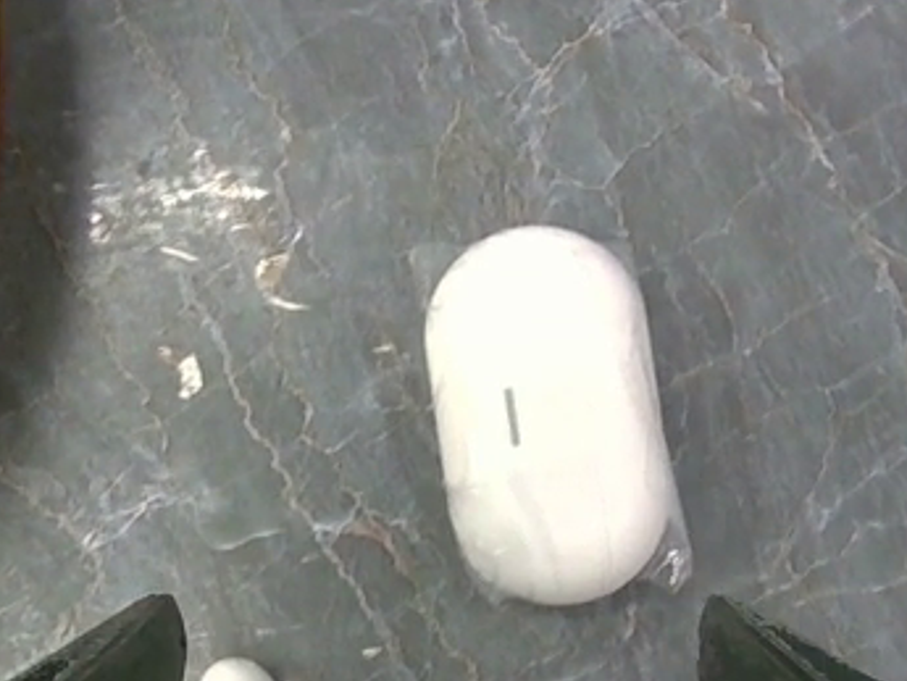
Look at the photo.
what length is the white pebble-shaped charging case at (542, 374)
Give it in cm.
Roughly 7 cm at its longest.

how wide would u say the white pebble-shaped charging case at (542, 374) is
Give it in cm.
roughly 4 cm

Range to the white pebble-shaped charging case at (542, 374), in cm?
Roughly 17 cm from the viewpoint.

